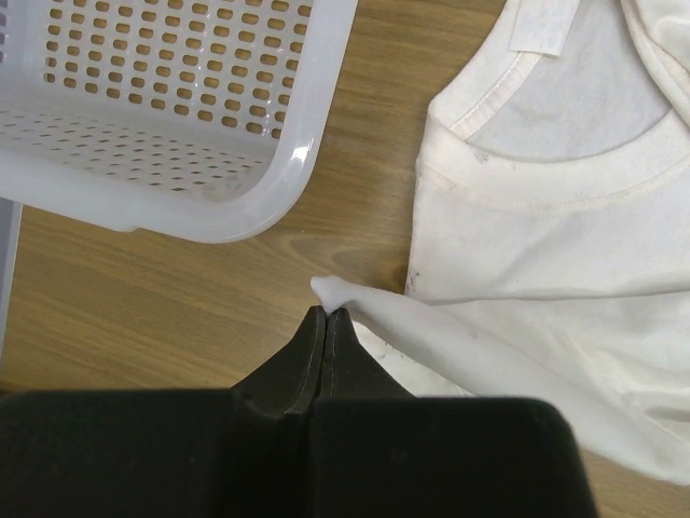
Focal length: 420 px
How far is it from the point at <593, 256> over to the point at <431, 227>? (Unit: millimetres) approximately 85mm
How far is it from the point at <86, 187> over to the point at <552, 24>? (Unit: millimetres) approximately 225mm
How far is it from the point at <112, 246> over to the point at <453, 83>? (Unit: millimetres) approximately 234mm
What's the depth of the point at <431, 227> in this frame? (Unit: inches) approximately 9.0in
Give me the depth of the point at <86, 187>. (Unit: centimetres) approximately 15.7cm
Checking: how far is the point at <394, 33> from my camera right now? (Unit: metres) approximately 0.226m
